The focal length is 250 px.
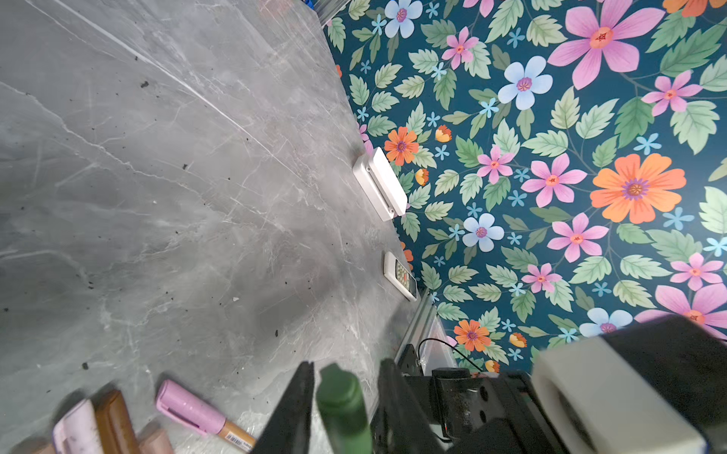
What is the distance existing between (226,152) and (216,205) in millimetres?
66

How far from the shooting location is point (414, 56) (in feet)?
1.921

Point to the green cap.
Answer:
[343, 400]

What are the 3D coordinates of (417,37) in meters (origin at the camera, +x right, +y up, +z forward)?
(0.156, 0.407, 0.572)

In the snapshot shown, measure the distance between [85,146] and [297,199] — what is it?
21.8cm

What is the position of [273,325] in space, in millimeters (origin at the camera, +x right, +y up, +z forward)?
(-83, -99, 282)

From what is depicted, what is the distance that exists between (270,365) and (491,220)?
1.809ft

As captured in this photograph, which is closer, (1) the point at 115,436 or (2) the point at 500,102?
(1) the point at 115,436

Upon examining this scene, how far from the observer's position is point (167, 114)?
0.820ft

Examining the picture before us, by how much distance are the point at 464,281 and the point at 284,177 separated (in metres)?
0.529

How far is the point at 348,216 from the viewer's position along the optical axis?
47.1cm

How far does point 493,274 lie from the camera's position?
0.619 meters

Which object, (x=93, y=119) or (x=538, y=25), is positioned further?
(x=538, y=25)

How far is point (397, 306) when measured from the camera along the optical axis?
529 millimetres

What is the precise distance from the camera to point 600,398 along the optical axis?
73 millimetres

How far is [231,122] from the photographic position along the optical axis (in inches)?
12.23

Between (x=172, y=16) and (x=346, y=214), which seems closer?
(x=172, y=16)

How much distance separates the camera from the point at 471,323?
67.3 centimetres
